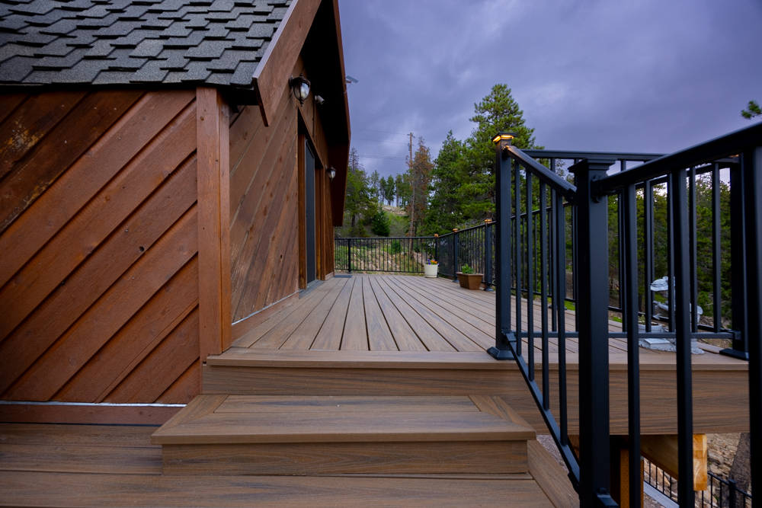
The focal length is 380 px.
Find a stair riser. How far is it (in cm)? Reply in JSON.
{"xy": [345, 458], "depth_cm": 134.0}
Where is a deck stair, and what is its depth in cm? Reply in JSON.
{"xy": [340, 435], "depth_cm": 132.6}
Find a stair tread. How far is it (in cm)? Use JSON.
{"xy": [340, 423], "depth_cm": 138.5}
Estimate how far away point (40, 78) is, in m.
1.71
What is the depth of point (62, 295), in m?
1.72
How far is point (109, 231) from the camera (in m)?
1.73
